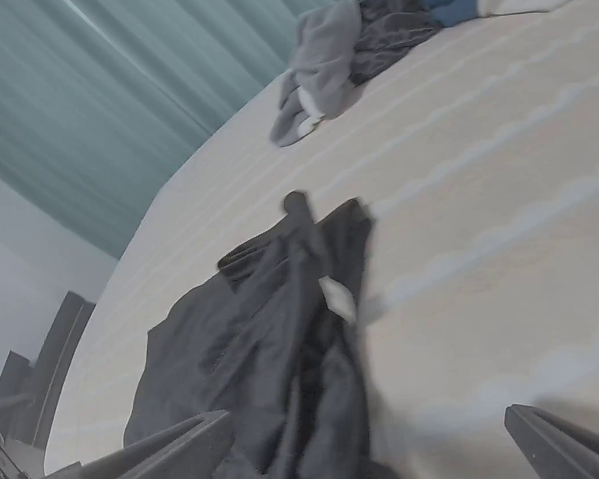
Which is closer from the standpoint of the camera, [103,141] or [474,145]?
[474,145]

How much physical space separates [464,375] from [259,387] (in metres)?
0.109

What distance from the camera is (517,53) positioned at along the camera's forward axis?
214 millimetres

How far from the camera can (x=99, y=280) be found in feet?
7.865

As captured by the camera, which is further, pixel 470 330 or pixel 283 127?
pixel 283 127

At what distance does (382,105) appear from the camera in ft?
1.065

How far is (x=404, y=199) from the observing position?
0.206 m

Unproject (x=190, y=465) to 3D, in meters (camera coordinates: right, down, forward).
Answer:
(-0.032, 0.059, 0.067)

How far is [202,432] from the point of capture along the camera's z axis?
7.6 centimetres

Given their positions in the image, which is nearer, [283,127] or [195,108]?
[283,127]

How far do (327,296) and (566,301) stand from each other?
0.416 ft

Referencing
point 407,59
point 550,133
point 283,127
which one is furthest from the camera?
point 283,127

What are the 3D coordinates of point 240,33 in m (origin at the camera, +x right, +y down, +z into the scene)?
(-0.330, -1.031, 1.373)

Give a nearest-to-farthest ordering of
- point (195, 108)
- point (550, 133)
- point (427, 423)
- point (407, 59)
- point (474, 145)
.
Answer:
point (427, 423), point (550, 133), point (474, 145), point (407, 59), point (195, 108)

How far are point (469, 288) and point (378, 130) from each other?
0.704 ft

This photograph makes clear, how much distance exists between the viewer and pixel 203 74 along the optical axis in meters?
1.528

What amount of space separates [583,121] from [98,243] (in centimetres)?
302.7

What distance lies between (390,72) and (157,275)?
0.535 metres

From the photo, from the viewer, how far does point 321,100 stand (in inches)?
14.93

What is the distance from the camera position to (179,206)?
82.7 centimetres

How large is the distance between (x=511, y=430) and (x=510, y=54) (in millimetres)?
318

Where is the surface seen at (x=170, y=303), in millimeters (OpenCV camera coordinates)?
(-192, 91, 430)

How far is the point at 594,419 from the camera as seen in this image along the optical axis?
61 millimetres
